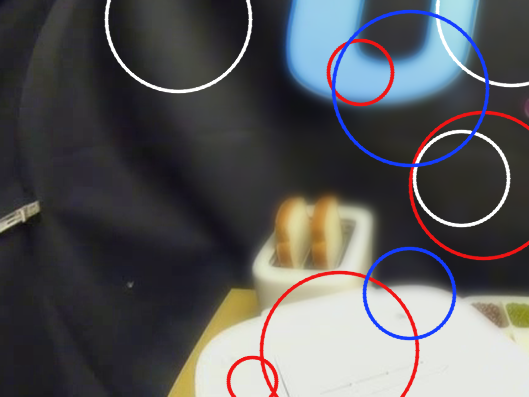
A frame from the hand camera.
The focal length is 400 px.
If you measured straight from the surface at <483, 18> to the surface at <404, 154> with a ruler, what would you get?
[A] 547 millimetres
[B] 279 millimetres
[B] 279 millimetres

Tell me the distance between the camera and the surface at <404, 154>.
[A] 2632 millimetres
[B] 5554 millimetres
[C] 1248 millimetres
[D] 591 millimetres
[D] 591 millimetres

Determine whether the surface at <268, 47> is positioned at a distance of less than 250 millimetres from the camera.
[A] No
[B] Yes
[A] No

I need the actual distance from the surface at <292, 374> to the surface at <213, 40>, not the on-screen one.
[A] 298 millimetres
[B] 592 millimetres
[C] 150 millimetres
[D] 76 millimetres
[B] 592 millimetres

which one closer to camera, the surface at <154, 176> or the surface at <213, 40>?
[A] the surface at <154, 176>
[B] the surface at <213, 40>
[B] the surface at <213, 40>

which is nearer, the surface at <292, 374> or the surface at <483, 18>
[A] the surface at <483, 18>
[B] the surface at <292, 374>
[B] the surface at <292, 374>

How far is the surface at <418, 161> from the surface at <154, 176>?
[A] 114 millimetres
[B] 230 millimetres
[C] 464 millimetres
[C] 464 millimetres

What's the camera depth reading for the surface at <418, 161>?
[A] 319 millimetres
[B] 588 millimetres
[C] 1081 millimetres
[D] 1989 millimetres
[B] 588 millimetres

